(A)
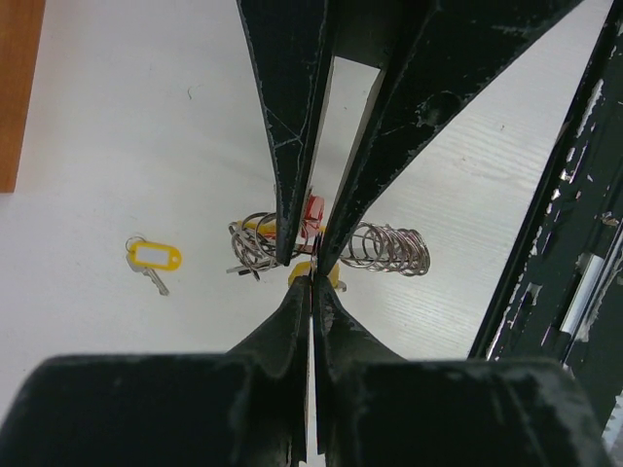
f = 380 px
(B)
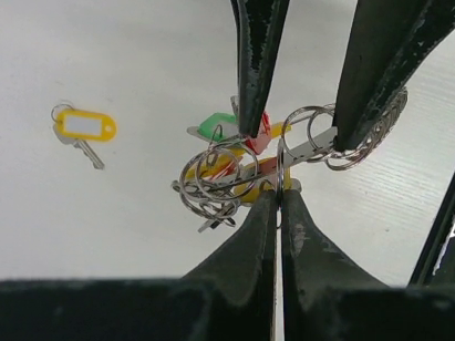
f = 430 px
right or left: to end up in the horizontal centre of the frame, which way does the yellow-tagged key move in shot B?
Right

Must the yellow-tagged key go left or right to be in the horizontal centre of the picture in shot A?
Right

